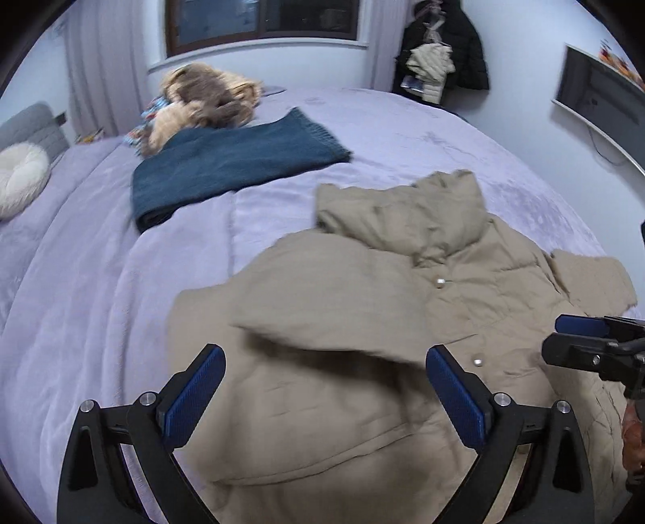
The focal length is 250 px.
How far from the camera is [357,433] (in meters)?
0.14

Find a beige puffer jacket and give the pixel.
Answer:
[403, 302]

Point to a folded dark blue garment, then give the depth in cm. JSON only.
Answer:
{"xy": [234, 165], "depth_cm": 39.6}

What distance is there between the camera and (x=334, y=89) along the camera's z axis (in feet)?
3.35

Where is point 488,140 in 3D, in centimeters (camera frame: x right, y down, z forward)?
(62.5, -50.5, 67.4)

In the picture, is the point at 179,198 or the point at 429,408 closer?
the point at 429,408

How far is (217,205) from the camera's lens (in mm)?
354

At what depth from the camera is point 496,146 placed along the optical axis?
64.3cm

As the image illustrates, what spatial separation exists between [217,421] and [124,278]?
0.23 meters

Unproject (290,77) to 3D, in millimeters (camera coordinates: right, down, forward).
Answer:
(-202, -1285, 1232)

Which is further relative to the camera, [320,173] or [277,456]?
[320,173]

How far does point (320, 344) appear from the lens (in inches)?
6.12

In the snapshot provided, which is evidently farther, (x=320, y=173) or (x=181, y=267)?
(x=320, y=173)

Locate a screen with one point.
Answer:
(596, 92)

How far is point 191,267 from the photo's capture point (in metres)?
0.27

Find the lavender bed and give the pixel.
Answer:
[100,302]

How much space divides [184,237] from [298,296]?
0.708 ft

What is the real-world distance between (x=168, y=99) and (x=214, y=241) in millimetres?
601

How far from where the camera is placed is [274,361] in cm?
17.8

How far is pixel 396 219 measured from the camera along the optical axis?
0.27m

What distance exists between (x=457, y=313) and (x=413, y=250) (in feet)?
0.28

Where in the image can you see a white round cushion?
(20, 177)
